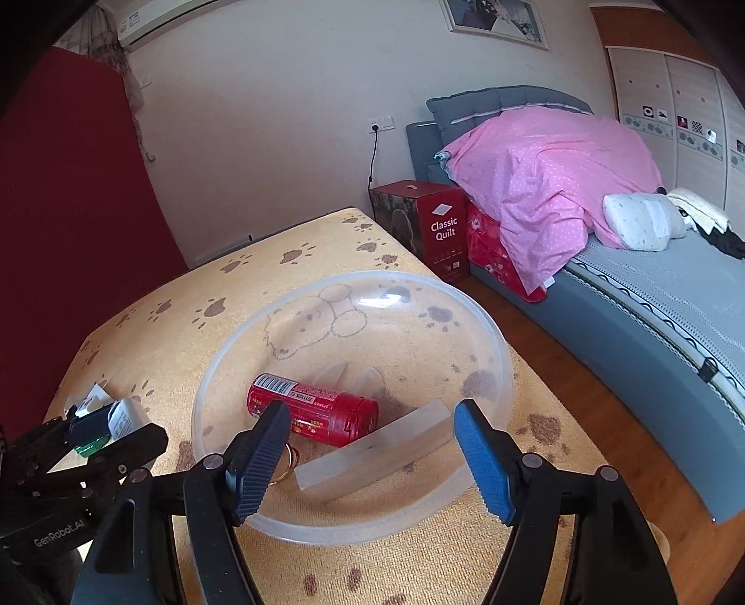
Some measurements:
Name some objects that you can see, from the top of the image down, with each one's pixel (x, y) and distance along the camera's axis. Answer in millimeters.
- pink blanket: [545, 175]; 783 mm
- clear plastic bowl: [428, 341]; 230 mm
- red cylindrical container: [336, 419]; 156 mm
- gold ring: [293, 453]; 172 mm

